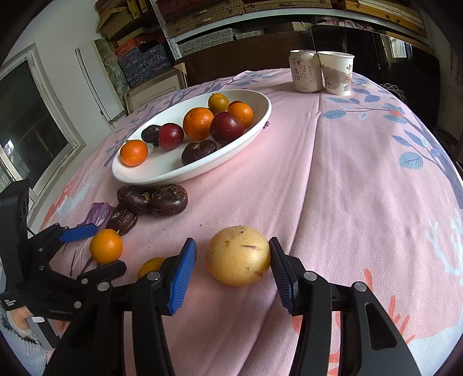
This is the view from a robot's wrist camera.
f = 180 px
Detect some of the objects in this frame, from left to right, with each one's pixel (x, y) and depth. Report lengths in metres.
- dark brown water chestnut: [122, 219], 0.168 m
- dark brown water chestnut: [134, 198], 0.167 m
- dark brown water chestnut: [150, 135], 0.254 m
- white oval plate: [161, 167], 0.227 m
- dark brown water chestnut: [169, 200], 0.161 m
- dark brown water chestnut: [194, 151], 0.182 m
- yellow potato: [238, 255], 0.098 m
- white paper cup: [305, 64], 0.246 m
- white paper cup: [336, 67], 0.211 m

